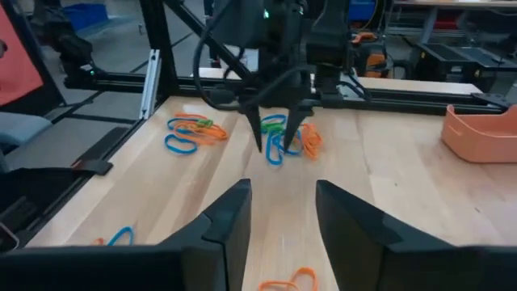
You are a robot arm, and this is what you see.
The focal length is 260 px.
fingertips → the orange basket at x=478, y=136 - 42.5cm
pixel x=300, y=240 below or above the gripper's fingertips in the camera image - below
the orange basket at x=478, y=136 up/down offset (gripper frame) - 6.7cm down
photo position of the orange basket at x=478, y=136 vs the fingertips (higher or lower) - higher
